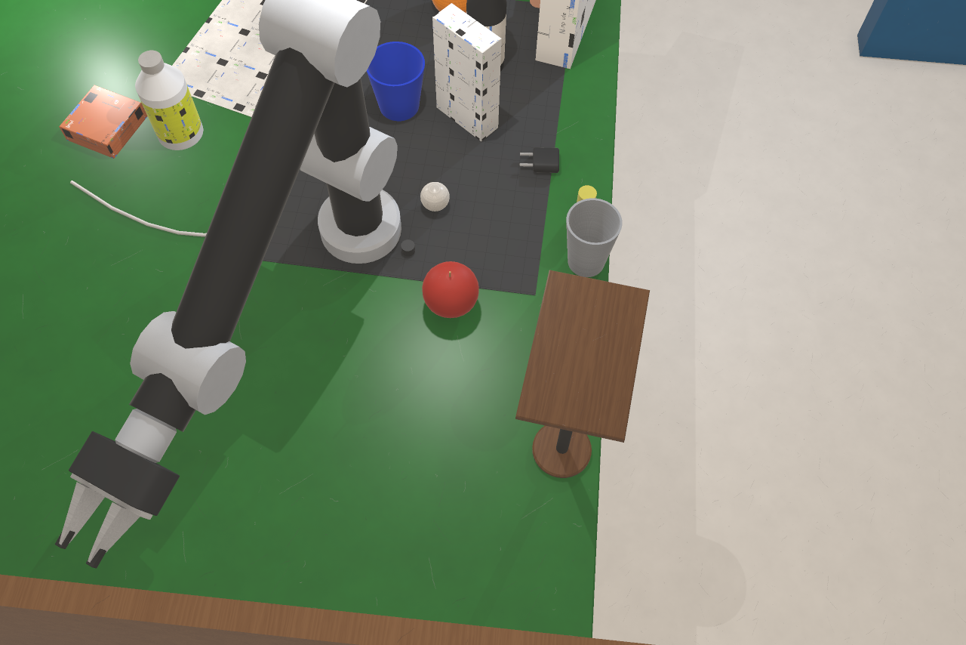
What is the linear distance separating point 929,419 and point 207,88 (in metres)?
1.542

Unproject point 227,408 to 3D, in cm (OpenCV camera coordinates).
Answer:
(-31.5, 10.6, 116.4)

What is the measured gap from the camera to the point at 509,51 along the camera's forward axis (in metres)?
1.447

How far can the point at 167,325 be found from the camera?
1.029m

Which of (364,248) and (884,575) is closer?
(364,248)

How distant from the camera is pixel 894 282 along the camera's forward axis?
2.109m

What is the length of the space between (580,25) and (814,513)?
1063mm

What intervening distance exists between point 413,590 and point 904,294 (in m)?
1.492

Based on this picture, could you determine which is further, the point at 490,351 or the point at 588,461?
the point at 490,351

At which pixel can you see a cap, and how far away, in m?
(407, 248), 1.261 m

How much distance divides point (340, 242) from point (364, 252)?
34mm

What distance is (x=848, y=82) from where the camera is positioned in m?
2.386

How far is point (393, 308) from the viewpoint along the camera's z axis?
4.046ft

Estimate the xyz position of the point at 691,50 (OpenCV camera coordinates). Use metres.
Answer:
(0.537, -0.700, 2.432)

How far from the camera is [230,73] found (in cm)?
141.9

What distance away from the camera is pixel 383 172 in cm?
114.8

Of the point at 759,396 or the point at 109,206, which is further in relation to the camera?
the point at 759,396

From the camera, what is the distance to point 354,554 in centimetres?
108.1
